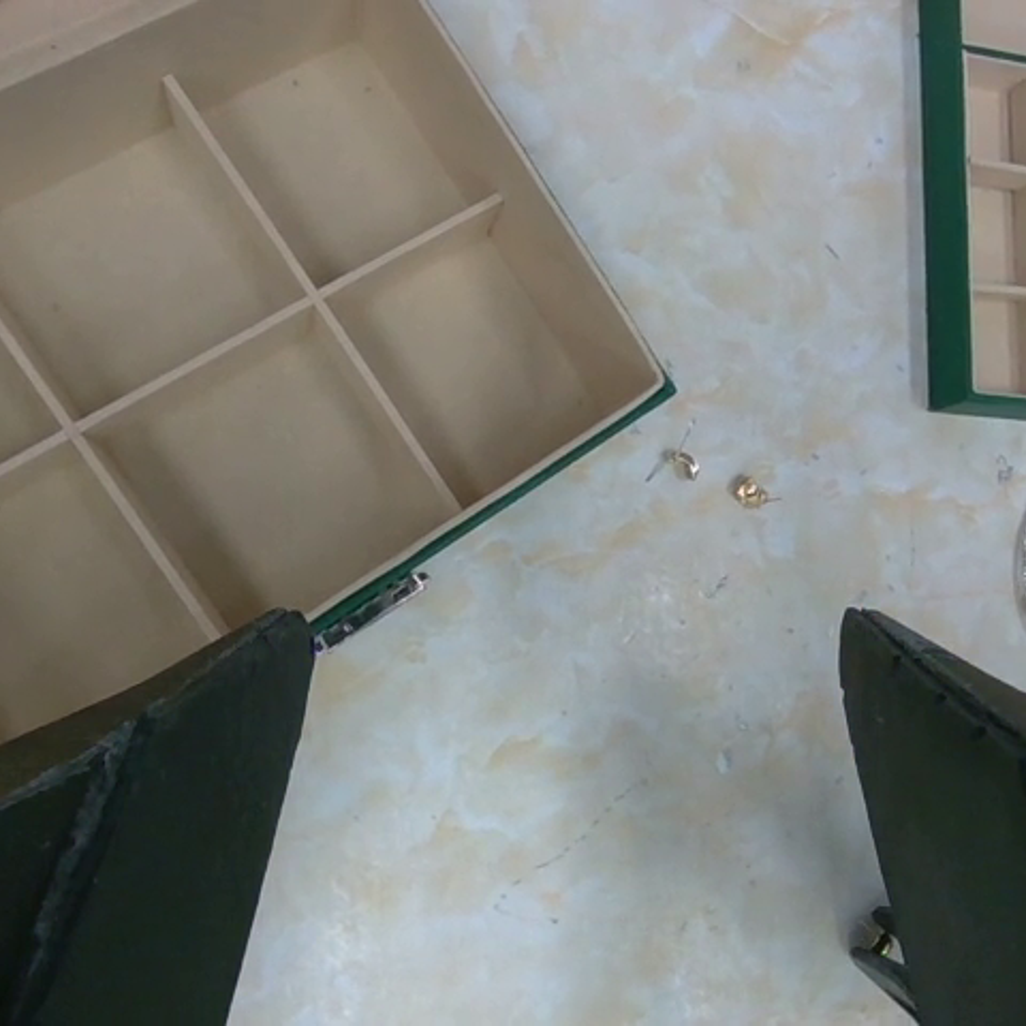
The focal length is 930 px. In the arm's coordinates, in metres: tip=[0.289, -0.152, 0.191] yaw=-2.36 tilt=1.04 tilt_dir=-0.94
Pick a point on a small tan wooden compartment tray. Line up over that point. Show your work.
Small tan wooden compartment tray: pixel (125, 353)
Spot straight below the gripper: (439, 641)
Offset right in the picture ≈ -0.104 m
Offset up in the picture ≈ 0.091 m
Picture right, in the arm's axes = (cos(yaw), sin(yaw)) = (cos(-2.36), sin(-2.36)) = (-0.710, -0.704)
Picture up, in the arm's axes = (-sin(yaw), cos(yaw)) = (0.704, -0.710)
Move = offset right × picture right + offset up × picture up = -0.104 × (-0.710, -0.704) + 0.091 × (0.704, -0.710) = (0.138, 0.009) m
Goal = tip + move = (0.289, -0.152) + (0.138, 0.009) = (0.427, -0.143) m
Distance to move = √(0.138² + 0.009²) = 0.138 m
Lined up already (within 0.02 m)? 0.138 ≥ 0.02, so no
